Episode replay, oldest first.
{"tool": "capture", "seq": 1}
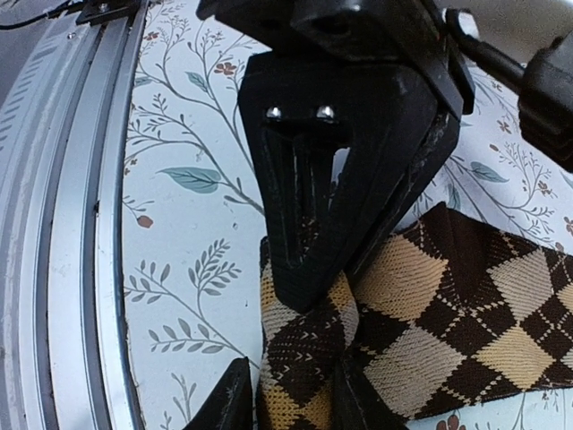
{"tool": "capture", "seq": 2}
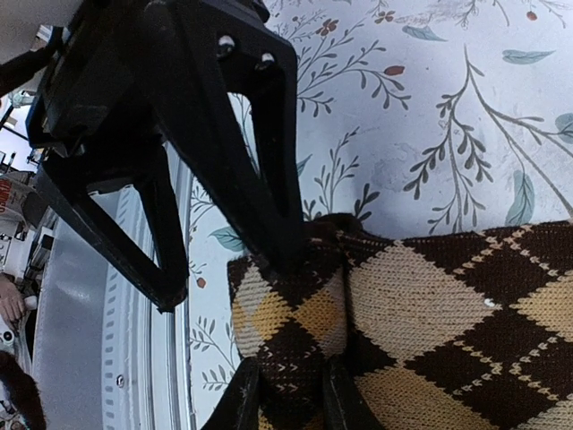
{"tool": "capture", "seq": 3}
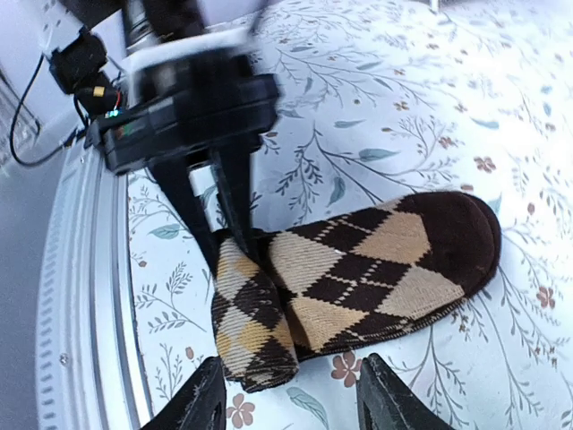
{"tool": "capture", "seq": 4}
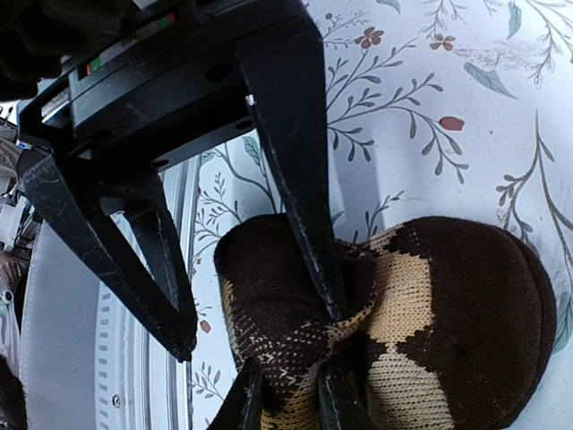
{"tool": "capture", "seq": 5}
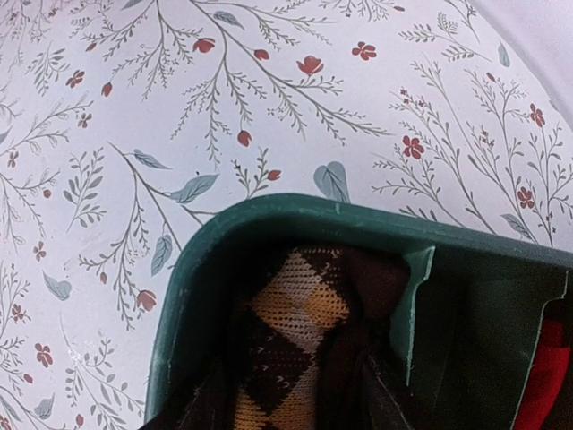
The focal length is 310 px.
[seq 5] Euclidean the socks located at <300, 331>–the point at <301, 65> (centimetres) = 16
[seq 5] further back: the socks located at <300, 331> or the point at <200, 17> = point at <200, 17>
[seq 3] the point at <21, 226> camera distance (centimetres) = 32
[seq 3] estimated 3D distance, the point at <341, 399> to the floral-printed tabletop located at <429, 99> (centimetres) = 25
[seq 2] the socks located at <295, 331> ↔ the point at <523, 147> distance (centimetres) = 10
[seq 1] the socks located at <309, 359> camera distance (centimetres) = 8
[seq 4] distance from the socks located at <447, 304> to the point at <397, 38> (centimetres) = 14
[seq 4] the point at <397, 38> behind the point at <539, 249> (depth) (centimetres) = 7
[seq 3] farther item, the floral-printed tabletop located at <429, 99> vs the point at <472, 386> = floral-printed tabletop located at <429, 99>
